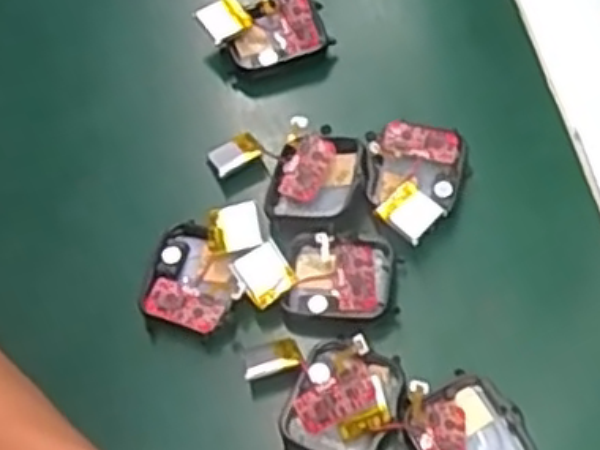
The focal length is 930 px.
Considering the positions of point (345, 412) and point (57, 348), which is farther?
point (57, 348)

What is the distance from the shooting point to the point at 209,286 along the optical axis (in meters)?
0.36

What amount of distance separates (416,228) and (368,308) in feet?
0.12

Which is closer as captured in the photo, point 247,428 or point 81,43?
point 247,428

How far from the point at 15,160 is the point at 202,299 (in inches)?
4.33

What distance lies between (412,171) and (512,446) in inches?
4.65

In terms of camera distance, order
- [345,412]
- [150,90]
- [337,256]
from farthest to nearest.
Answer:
[150,90]
[337,256]
[345,412]

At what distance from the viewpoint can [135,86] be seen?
419 millimetres

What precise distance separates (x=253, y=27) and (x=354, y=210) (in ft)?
0.35

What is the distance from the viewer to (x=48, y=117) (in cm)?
41.7

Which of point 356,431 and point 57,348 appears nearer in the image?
point 356,431

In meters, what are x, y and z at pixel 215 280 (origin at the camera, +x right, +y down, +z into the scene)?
(-0.033, 0.022, 0.367)

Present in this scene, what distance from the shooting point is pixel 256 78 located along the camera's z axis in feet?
1.37

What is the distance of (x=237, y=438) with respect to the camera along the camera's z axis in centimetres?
34.6

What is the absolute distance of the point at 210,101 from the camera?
419 millimetres

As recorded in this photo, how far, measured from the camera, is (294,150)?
1.264 feet

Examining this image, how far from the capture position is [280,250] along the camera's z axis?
14.39 inches

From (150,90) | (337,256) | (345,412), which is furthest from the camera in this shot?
(150,90)

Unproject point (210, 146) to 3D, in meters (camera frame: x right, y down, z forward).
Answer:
(-0.038, -0.034, 0.403)

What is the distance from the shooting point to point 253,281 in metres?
0.36

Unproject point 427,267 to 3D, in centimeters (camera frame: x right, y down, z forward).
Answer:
(5.1, 1.7, 37.0)

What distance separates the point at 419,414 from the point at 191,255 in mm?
113

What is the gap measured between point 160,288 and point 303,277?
5.6 cm
